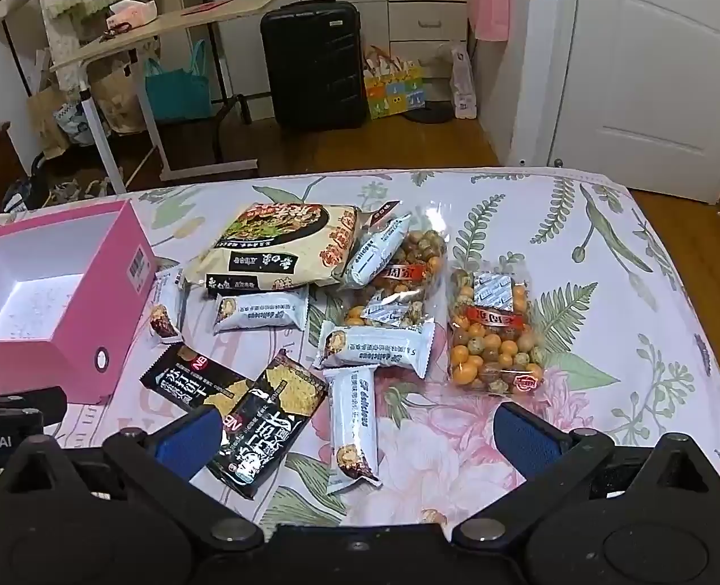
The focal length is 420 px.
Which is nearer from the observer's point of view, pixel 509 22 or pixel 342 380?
pixel 342 380

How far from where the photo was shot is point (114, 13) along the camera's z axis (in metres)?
0.851

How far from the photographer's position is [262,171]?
4.792 ft

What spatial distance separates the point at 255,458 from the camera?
0.300m

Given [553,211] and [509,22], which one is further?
[509,22]

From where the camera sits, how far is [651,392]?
0.318 meters

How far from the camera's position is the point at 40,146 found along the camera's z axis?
58.38 inches

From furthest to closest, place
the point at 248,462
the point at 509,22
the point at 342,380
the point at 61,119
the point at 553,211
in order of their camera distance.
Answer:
1. the point at 61,119
2. the point at 509,22
3. the point at 553,211
4. the point at 342,380
5. the point at 248,462

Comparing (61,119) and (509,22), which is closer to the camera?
(509,22)

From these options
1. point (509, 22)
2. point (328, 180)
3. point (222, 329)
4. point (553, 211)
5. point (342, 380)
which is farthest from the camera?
point (509, 22)

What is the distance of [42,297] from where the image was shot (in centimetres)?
47.3

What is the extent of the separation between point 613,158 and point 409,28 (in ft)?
3.184

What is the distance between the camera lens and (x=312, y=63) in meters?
1.420

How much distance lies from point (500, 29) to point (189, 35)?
4.078 ft

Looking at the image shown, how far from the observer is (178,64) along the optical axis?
155.2 cm

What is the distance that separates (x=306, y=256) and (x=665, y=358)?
0.377 m

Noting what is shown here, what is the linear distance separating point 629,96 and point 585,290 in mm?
1111

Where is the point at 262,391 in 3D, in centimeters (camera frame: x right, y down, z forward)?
(-8.0, 8.0, 33.5)

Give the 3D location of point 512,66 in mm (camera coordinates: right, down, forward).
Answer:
(493, -739, 1171)

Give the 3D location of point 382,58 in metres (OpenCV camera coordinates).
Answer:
(0.098, -0.990, 1.588)

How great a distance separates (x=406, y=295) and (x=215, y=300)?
0.209m

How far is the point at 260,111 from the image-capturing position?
172.7cm

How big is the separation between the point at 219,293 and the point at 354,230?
158 mm
